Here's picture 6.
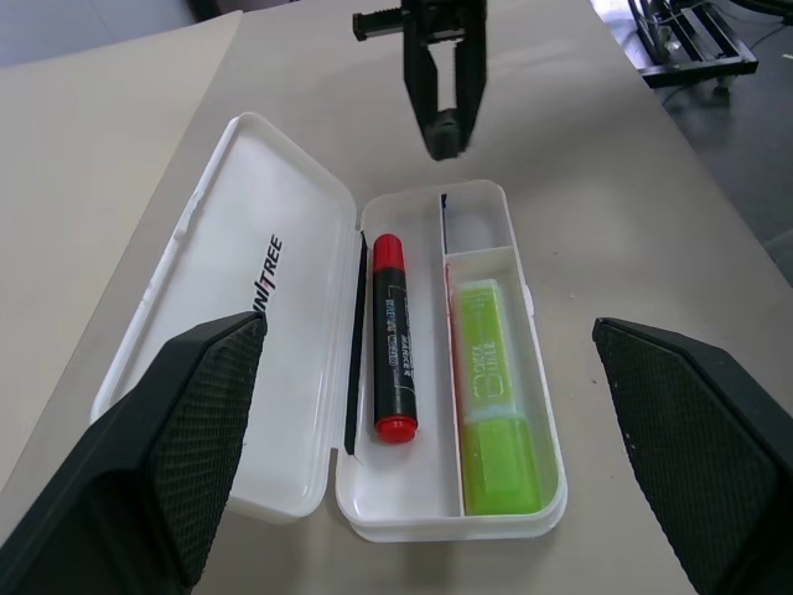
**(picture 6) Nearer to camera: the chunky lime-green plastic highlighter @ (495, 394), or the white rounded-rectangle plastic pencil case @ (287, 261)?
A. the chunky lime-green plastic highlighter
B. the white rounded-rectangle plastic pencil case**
A

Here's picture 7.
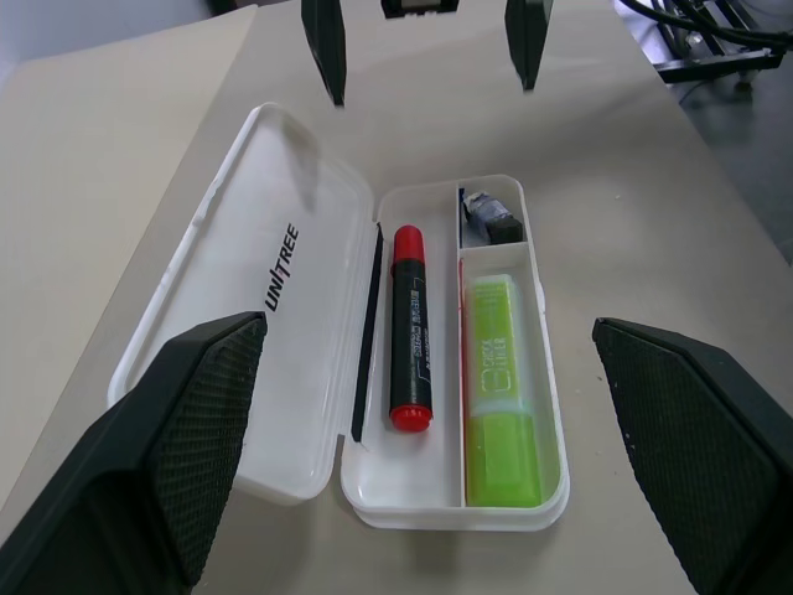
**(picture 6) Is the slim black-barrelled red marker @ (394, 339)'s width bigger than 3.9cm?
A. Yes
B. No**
B

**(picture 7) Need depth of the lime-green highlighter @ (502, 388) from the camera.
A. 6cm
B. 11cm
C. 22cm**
C

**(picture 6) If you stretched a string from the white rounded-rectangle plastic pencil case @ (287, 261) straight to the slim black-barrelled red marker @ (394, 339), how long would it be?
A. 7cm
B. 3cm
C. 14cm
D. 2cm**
A

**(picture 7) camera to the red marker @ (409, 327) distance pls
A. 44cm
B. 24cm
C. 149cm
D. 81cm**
B

